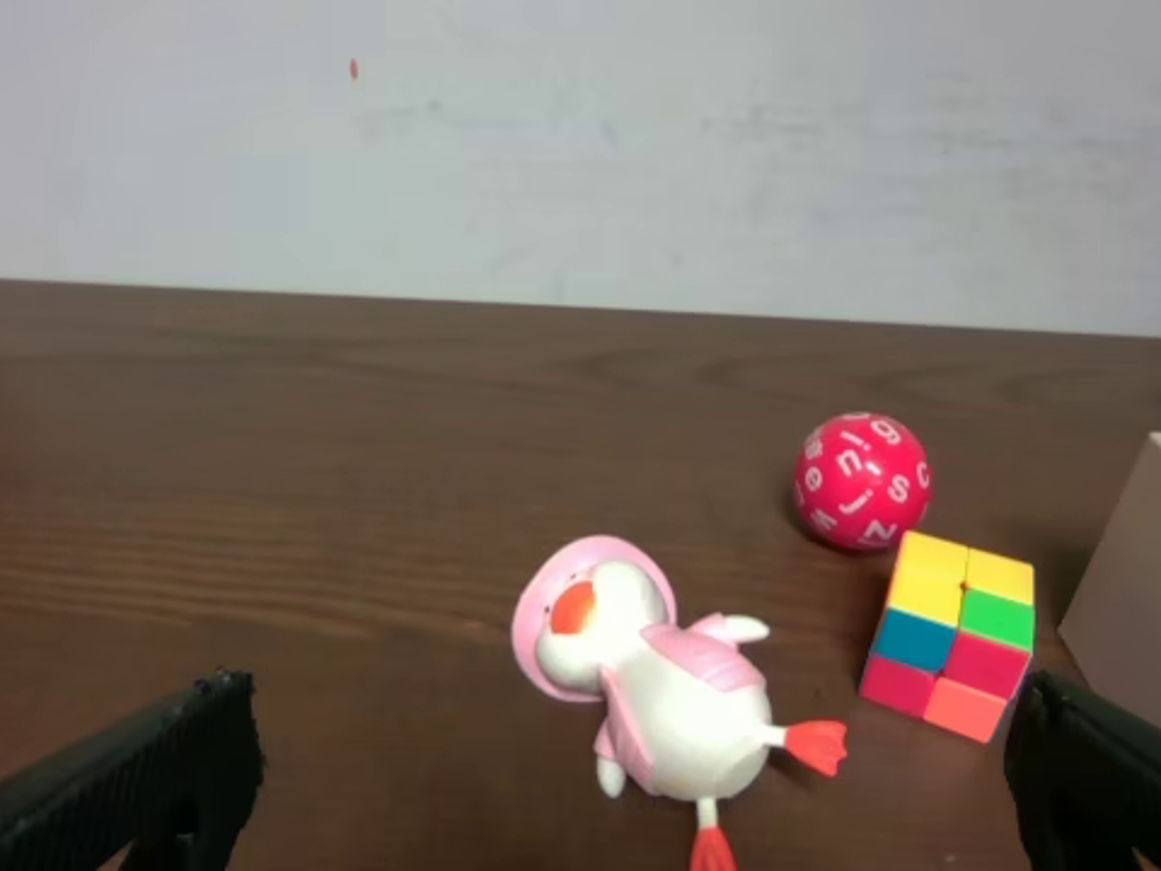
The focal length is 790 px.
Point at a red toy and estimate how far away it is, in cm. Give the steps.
Position in the image: (862, 475)
Endpoints: (796, 481), (930, 481)
Apparent size = 930 - 796 = 134 px
Real size: about 5.8 cm
Depth = focal length * real size / apparent size = 790 * 5.8 / 134 = 34.2 cm
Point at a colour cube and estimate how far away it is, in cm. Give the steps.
Position in the image: (946, 664)
Endpoints: (930, 722), (979, 552)
Apparent size = sqrt((979 - 930)^2 + (722 - 552)^2) = 177 px
Real size: about 6.6 cm
Depth = focal length * real size / apparent size = 790 * 6.6 / 177 = 29.5 cm
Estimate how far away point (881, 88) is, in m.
0.517
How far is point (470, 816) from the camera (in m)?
0.257
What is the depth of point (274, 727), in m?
0.282
